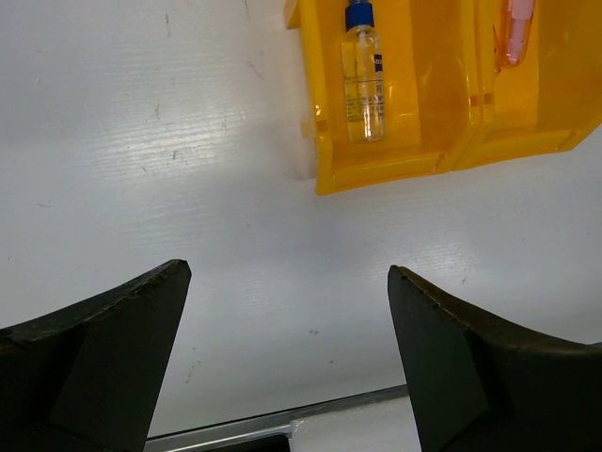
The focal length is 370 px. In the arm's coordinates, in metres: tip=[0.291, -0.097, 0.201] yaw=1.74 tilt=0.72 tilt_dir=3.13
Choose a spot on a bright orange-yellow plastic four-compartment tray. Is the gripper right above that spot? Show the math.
Bright orange-yellow plastic four-compartment tray: pixel (458, 115)
Going straight down, the gripper lands at: (262, 209)
Gap right in the picture ≈ 0.145 m
Gap up in the picture ≈ 0.080 m
Picture right, in the arm's axes = (cos(yaw), sin(yaw)) = (cos(1.74), sin(1.74)) = (-0.168, 0.986)
Picture up, in the arm's axes = (-sin(yaw), cos(yaw)) = (-0.986, -0.168)
Move = gap right × picture right + gap up × picture up = 0.145 × (-0.168, 0.986) + 0.080 × (-0.986, -0.168) = (-0.103, 0.130) m
New position = tip + move = (0.291, -0.097) + (-0.103, 0.130) = (0.188, 0.033) m
Distance to move = √((-0.103)² + 0.130²) = 0.166 m
Lined up (within 0.02 m)? 0.166 ≥ 0.02, so no
